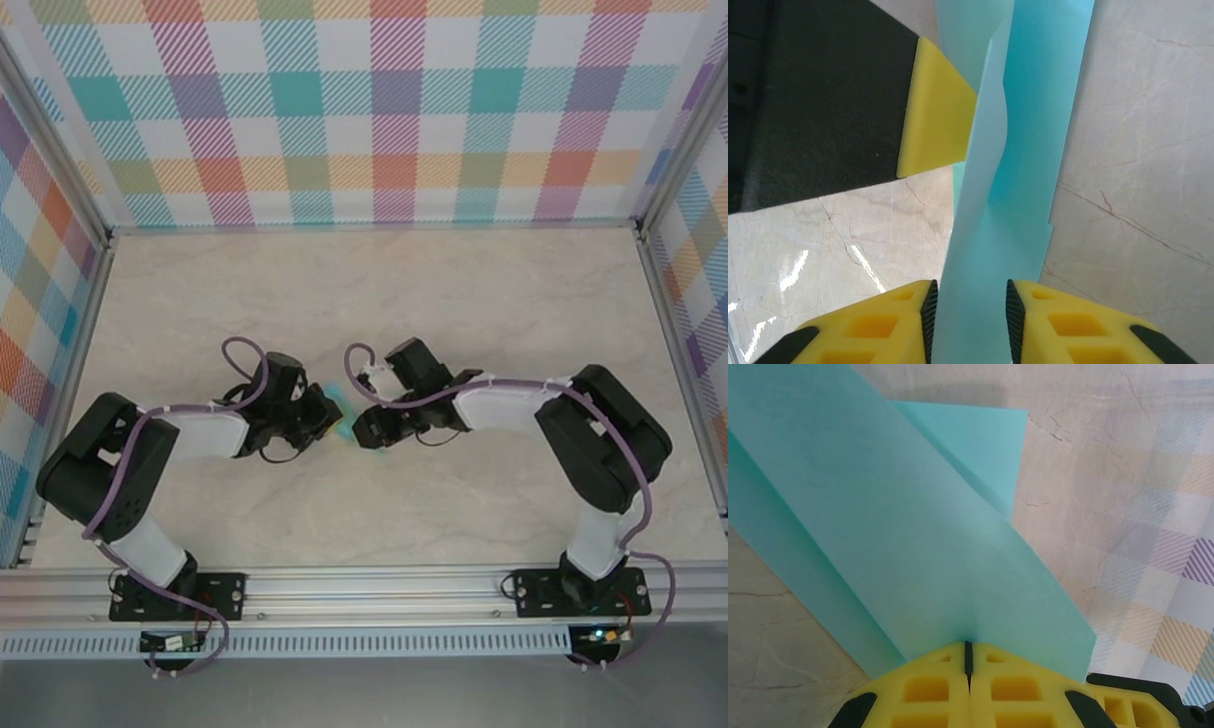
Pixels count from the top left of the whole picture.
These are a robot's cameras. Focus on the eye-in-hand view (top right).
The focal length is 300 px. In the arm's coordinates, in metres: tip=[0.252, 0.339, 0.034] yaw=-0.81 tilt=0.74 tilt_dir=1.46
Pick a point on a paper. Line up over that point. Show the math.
Paper: at (1027, 129)
Where the gripper would land: (987, 287)
Error right in the image ≈ 0.014 m
Error up in the image ≈ 0.055 m
Image right, in the arm's axes = (cos(yaw), sin(yaw)) = (cos(-0.81), sin(-0.81)) = (0.689, -0.724)
Image up, in the arm's axes = (-sin(yaw), cos(yaw)) = (0.724, 0.689)
Move = error right × image right + error up × image up = 0.014 × (0.689, -0.724) + 0.055 × (0.724, 0.689) = (0.049, 0.028) m
Target = tip + move = (0.252, 0.339) + (0.049, 0.028) = (0.301, 0.367) m
Length of the move = √(0.049² + 0.028²) = 0.056 m
Lined up to begin with (within 0.02 m)? 0.056 ≥ 0.02, so no
